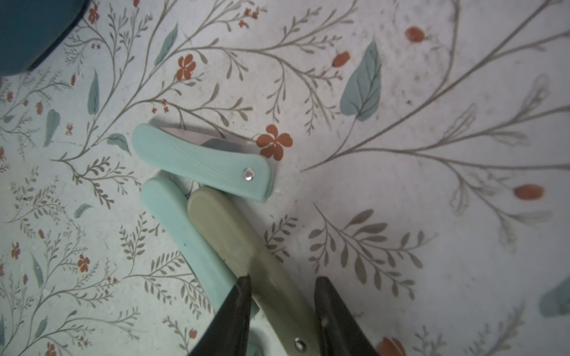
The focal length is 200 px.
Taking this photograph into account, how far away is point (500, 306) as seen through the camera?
0.080 meters

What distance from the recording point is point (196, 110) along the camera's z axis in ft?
0.408

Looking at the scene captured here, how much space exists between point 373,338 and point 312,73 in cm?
12.2

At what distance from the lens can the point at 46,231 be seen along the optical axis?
0.176 meters

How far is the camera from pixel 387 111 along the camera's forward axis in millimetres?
91

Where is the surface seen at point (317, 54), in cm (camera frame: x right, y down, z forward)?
(1.6, -5.8, 10.1)

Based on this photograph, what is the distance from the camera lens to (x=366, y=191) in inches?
3.71

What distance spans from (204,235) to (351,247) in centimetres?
7.7

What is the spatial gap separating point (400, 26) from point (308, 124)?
2.21 inches

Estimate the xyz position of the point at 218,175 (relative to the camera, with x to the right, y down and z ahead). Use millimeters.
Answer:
(-36, -1, 108)

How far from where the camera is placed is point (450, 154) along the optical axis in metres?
0.085

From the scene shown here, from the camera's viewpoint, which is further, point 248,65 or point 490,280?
point 248,65

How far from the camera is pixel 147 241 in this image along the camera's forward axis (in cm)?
13.7

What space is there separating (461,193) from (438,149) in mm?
19

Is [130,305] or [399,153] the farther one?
[130,305]

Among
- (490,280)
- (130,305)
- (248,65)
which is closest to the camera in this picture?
(490,280)

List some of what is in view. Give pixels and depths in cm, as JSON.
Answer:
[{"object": "sage-green fruit knife", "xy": [233, 235], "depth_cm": 10.3}]

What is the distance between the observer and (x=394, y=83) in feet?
0.296
